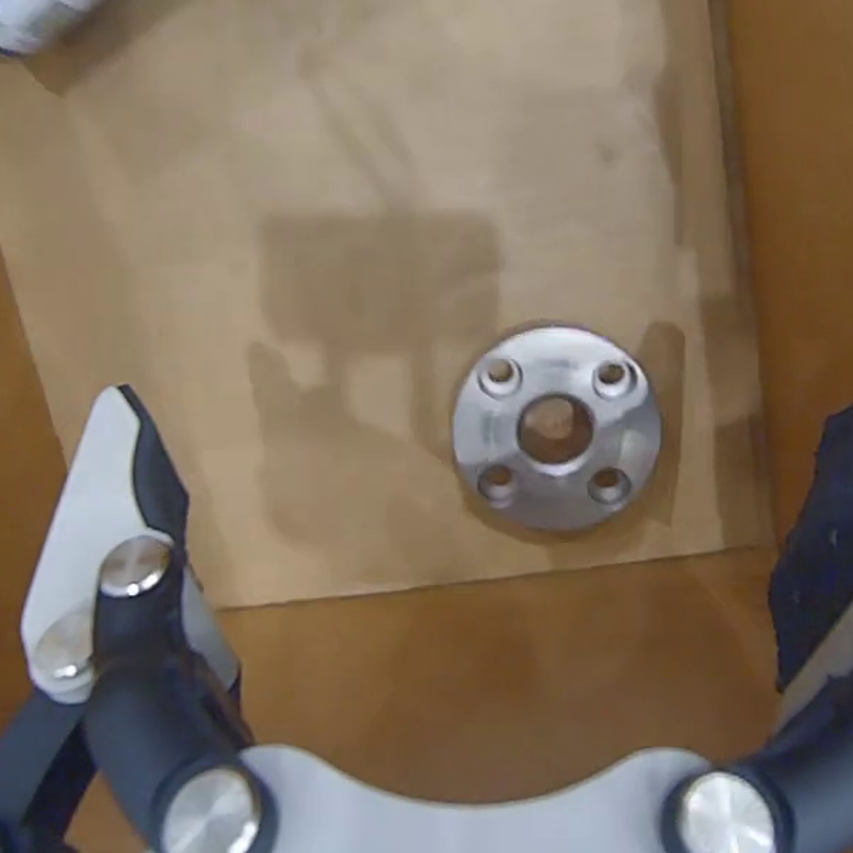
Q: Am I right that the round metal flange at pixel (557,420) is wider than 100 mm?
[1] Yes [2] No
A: [2]
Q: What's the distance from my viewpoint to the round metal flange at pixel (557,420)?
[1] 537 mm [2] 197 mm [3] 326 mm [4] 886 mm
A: [2]
